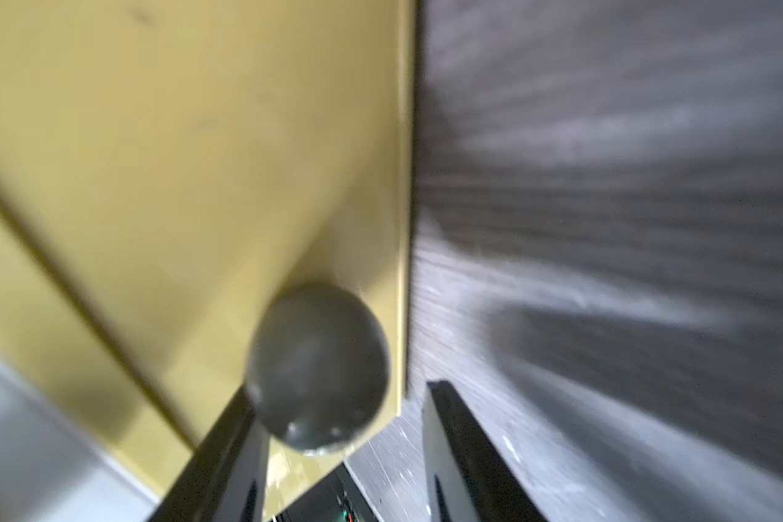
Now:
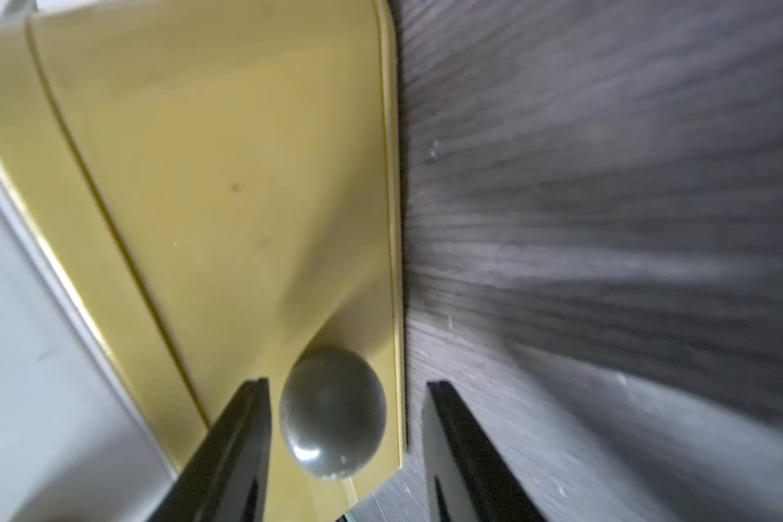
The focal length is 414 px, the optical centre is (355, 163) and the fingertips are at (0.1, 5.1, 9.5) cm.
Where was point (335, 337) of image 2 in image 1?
[321, 272]
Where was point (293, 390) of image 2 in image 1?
[267, 336]
